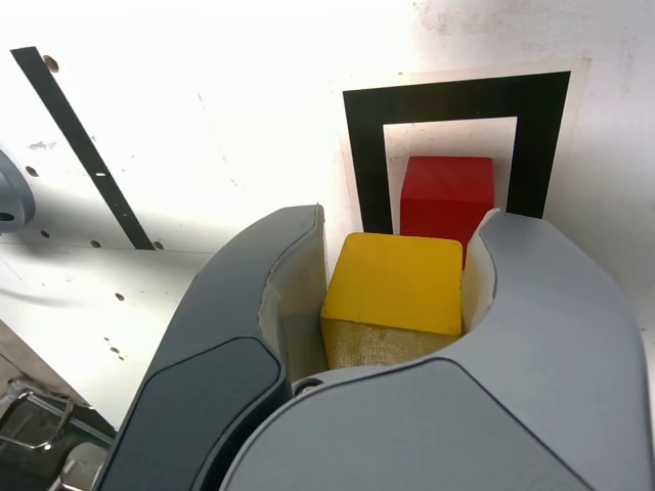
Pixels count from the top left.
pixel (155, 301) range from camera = 363 millimetres.
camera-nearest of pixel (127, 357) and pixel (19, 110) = Pixel (19, 110).
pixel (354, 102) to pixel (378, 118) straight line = 14 millimetres.
